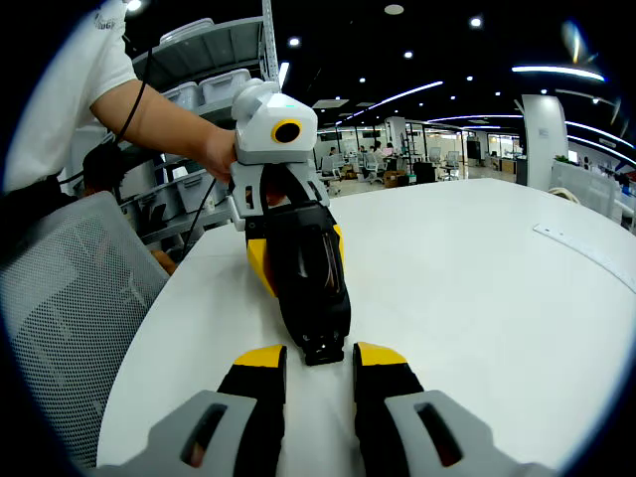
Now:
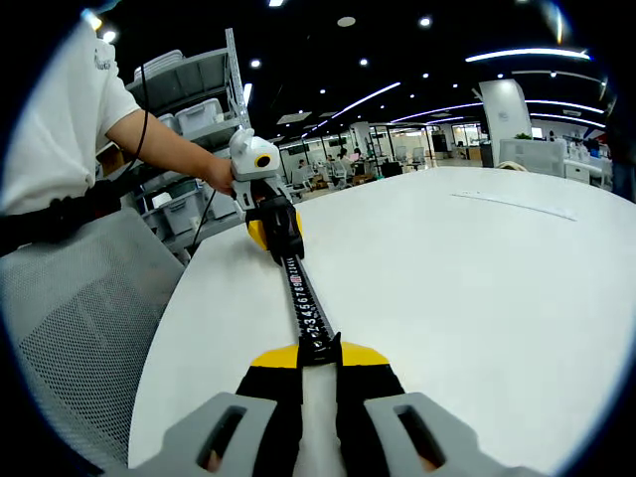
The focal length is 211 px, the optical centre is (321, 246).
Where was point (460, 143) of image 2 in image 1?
[494, 153]
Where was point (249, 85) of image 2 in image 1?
[286, 65]
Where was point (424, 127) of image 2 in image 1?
[460, 131]
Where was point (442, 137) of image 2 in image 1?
[477, 144]
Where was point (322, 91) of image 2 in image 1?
[361, 80]
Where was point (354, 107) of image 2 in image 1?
[392, 101]
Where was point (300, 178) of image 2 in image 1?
[330, 165]
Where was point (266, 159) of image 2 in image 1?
[293, 129]
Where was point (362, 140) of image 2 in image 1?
[397, 135]
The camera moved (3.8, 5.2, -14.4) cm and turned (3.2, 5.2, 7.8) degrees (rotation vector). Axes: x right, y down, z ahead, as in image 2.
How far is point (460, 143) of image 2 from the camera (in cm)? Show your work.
Match in image 1: (494, 153)
Lens distortion: too large to triangulate
Depth by eye ≈ 461.9 cm
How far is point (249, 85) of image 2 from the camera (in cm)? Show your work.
Match in image 1: (286, 65)
Lens distortion: too large to triangulate
Depth by eye ≈ 255.9 cm
